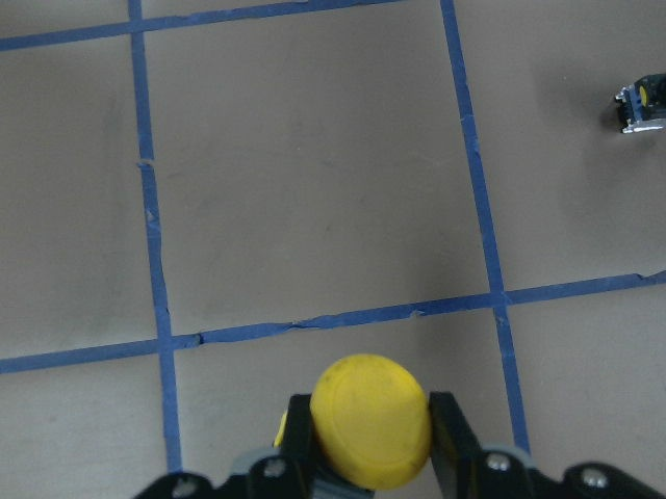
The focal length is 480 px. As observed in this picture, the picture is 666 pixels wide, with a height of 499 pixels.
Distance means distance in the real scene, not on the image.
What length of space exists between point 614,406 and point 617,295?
3.07 inches

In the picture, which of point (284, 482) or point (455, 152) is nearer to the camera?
point (284, 482)

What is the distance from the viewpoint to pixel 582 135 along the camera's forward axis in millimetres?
360

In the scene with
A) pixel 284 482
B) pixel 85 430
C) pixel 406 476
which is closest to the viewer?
pixel 284 482

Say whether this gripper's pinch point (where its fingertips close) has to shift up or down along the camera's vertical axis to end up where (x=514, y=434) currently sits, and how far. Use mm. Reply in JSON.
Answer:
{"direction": "down", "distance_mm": 70}

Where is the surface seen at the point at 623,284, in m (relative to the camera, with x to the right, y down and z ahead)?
(0.208, 0.025, 0.347)

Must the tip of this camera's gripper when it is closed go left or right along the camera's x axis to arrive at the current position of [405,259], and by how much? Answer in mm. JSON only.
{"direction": "right", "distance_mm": 39}

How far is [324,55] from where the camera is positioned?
14.35 inches

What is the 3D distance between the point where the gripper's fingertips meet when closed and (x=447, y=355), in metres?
0.194

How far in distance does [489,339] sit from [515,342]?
0.061 ft

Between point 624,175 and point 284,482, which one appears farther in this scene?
point 624,175

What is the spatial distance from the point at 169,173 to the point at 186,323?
0.110 meters

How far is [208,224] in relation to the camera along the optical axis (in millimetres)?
349

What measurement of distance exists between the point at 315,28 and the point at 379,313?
0.719 feet

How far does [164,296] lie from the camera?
343mm

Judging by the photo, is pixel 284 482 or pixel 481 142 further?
pixel 481 142

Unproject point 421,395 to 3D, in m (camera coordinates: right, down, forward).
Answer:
(0.028, 0.047, 0.155)

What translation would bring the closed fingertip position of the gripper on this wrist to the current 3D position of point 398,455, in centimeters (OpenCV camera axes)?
(0.7, 0.3, -1.9)

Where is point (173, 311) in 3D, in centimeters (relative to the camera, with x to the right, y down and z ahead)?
(-11.4, 4.4, 34.2)

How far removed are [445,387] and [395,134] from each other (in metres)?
0.185

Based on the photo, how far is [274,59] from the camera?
364mm

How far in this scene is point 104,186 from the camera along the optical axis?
0.351 meters

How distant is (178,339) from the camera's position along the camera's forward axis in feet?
1.115

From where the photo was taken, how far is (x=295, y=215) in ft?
1.150

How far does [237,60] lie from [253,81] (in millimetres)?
20

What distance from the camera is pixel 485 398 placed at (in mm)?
338

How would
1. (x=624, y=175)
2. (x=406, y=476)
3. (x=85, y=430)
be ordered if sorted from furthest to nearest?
(x=624, y=175) > (x=85, y=430) > (x=406, y=476)
